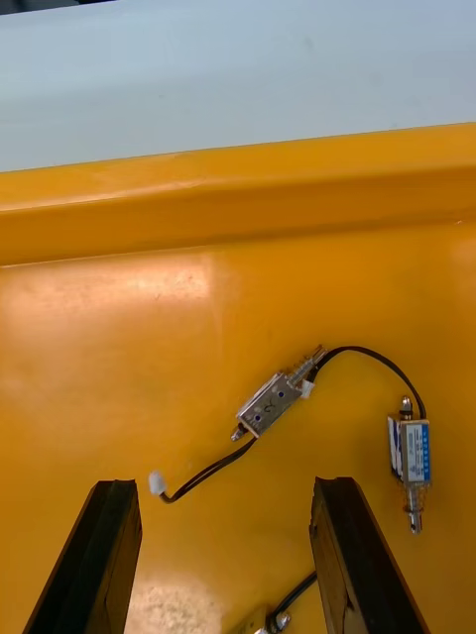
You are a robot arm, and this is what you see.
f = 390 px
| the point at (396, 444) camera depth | 0.181 m |
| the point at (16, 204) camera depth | 0.134 m |
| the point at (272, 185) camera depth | 0.133 m |
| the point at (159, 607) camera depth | 0.192 m |
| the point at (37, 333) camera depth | 0.200 m |
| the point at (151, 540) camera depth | 0.193 m |
